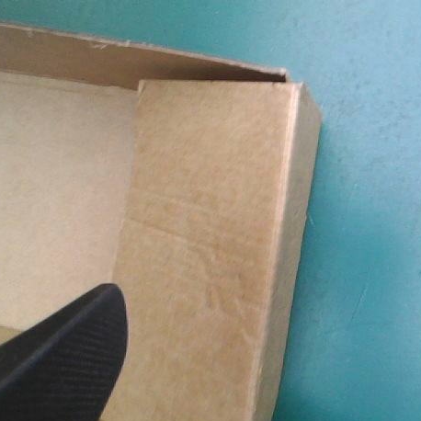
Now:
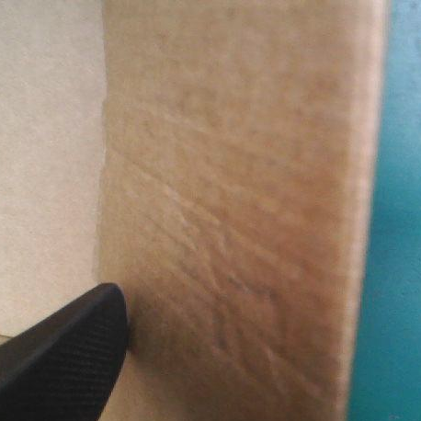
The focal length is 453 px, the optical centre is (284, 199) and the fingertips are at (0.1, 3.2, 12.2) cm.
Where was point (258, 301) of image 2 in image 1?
[231, 280]
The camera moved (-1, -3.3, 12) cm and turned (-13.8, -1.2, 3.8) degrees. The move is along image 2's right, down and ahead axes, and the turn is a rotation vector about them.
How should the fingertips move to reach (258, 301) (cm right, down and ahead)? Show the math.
Same point in image 1: (231, 280)
Lens distortion: small
With the camera's turn undone = (231, 280) rotated by (13.8, 1.2, -3.8) degrees = (243, 173)
Disparity in y = 173 - 301 = -128 px
Pixels from centre = 173 - 199 = -26 px
Depth = (focal length * move down - pixels from centre * move ahead) / disparity = (453 * (-3.3) - (-26) * 12) / (-128) = (-1494.9 - (-312)) / (-128) = -1182.9 / (-128) = 9.2 cm
Right of the camera = (x - centre x) * depth / focal length = (258 - 284) * 9.2 / 453 = -0.5 cm
Down from the camera = (y - centre y) * depth / focal length = (301 - 199) * 9.2 / 453 = 2.1 cm
Offset = (right, down, depth) - fingertips = (-0.5, 2.1, 9.2) - (0.1, 3.2, 12.2) = (-0.6, -1.1, -3.0) cm
Would closing now pinch that exact spot? no
